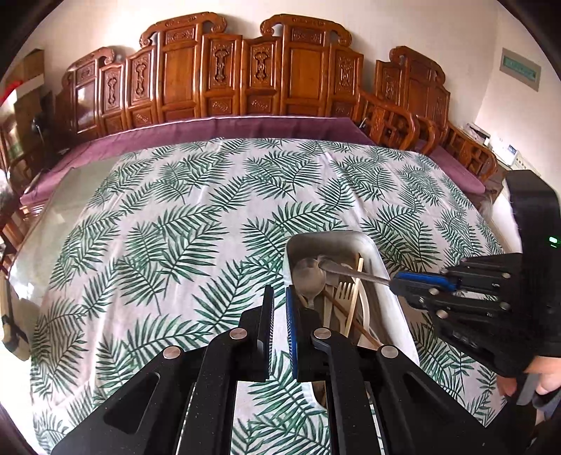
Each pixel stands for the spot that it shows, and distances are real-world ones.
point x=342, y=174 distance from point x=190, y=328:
0.429 m.
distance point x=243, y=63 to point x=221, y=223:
1.046 m.
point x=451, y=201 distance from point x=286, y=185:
0.488 m.
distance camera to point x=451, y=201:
0.475 m.
